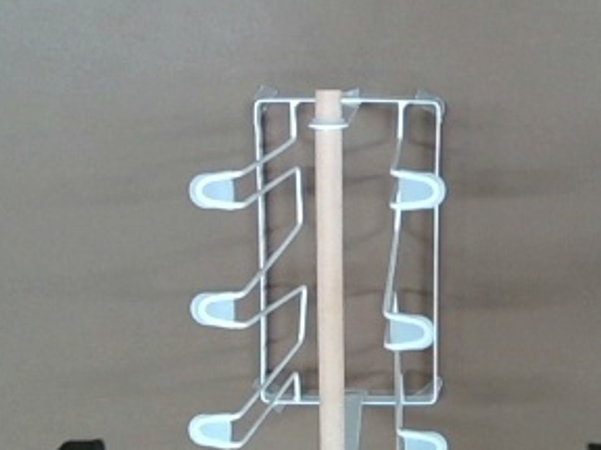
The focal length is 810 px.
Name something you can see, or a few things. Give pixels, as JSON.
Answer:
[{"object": "cup holder", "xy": [232, 403]}]

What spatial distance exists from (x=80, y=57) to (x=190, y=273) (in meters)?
0.178

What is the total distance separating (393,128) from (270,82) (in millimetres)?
95

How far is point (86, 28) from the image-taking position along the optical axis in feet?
1.967

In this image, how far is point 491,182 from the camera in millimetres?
584

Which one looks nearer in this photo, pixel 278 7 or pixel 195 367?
pixel 278 7

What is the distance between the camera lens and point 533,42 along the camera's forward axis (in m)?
0.561

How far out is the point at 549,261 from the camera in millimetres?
590

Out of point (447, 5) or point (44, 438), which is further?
point (44, 438)

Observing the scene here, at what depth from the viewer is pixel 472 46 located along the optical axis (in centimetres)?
56.7

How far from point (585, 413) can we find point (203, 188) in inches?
14.03

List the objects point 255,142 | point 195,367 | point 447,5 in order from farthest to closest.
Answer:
point 195,367 → point 255,142 → point 447,5

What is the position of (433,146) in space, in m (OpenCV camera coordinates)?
(0.097, -0.057, 0.580)

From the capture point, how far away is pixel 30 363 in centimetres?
65.7

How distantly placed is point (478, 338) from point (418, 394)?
0.209 feet

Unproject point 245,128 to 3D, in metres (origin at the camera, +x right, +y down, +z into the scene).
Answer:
(-0.039, -0.072, 0.600)

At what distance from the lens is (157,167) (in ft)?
2.014

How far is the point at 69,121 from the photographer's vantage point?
2.017 ft
